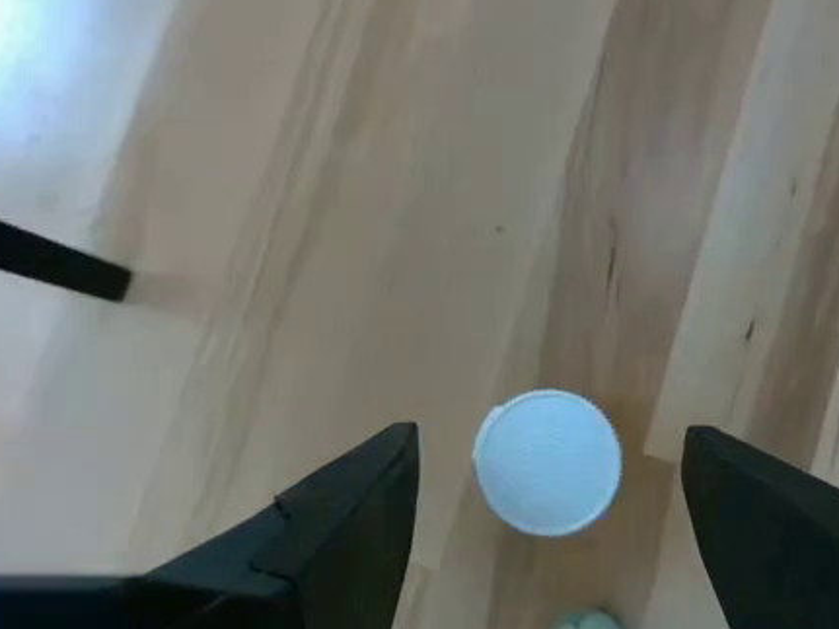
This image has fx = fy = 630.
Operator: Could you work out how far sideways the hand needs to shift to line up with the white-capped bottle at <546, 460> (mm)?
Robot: Left: 3 millimetres
